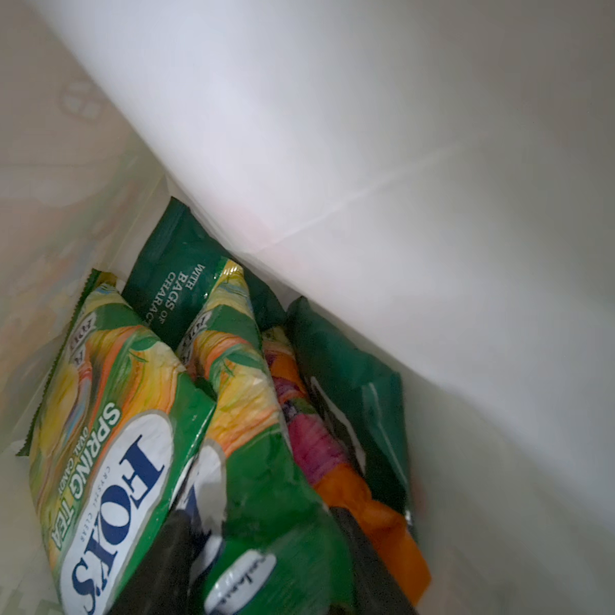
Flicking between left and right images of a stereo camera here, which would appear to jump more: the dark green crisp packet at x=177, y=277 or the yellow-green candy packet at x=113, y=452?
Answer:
the yellow-green candy packet
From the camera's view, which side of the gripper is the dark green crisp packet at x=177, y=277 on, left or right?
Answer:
left
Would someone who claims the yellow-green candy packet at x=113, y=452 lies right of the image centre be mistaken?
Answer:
yes
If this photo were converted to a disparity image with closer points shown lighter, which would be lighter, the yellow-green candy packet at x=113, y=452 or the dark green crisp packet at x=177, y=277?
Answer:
the yellow-green candy packet
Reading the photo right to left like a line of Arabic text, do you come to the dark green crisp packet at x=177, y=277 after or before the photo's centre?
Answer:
after
